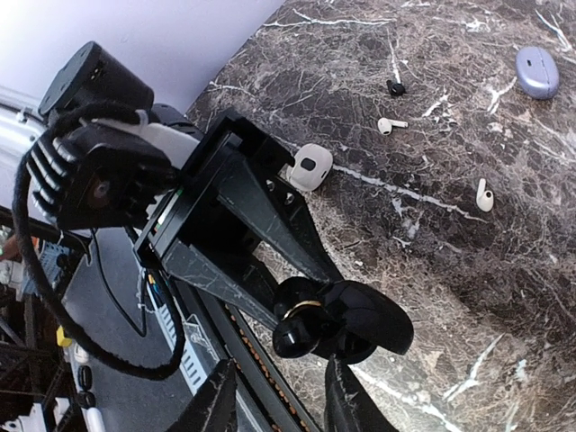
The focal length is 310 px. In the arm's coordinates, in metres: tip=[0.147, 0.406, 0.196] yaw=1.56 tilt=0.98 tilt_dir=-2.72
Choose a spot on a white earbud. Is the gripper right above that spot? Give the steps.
White earbud: at (484, 197)
Going straight down, the gripper lands at: (396, 348)
Gap right in the picture ≈ 0.097 m
Gap up in the picture ≈ 0.114 m
Picture right, in the arm's axes = (cos(yaw), sin(yaw)) = (cos(1.56), sin(1.56)) = (0.011, 1.000)
Picture up, in the arm's axes = (-sin(yaw), cos(yaw)) = (-1.000, 0.011)
Move = gap right * picture right + gap up * picture up = 0.097 * (0.011, 1.000) + 0.114 * (-1.000, 0.011) = (-0.113, 0.098) m
Target = tip + move = (0.147, 0.406) + (-0.113, 0.098) = (0.034, 0.504) m
Length of the move = sqrt((-0.113)^2 + 0.098^2) = 0.150 m
Lined up (within 0.02 m)? 0.150 >= 0.02, so no
